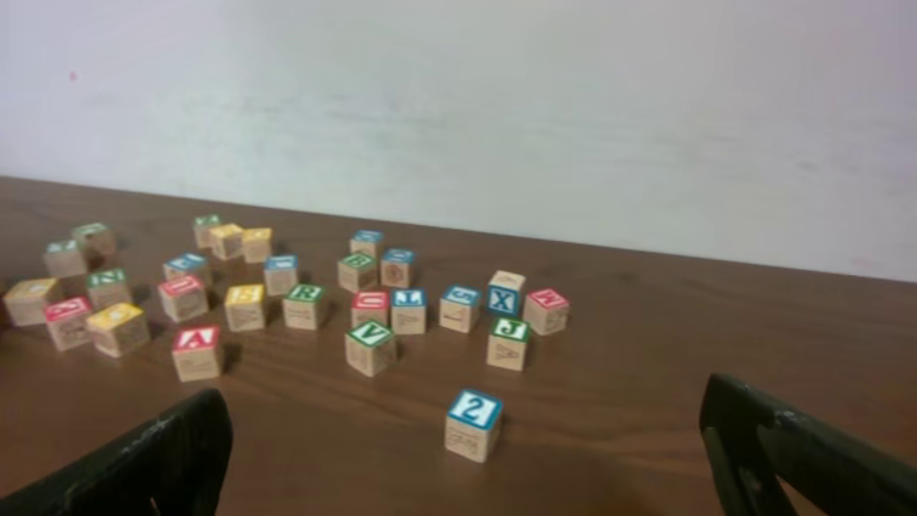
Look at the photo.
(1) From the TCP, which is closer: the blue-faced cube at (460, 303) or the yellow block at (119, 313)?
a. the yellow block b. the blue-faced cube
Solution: b
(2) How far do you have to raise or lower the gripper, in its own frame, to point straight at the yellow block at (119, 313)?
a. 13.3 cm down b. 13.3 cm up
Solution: a
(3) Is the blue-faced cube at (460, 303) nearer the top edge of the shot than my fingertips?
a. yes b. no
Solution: a
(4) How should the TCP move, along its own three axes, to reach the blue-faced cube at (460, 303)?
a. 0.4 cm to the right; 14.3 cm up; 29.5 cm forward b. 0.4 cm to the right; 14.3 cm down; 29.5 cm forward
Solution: b
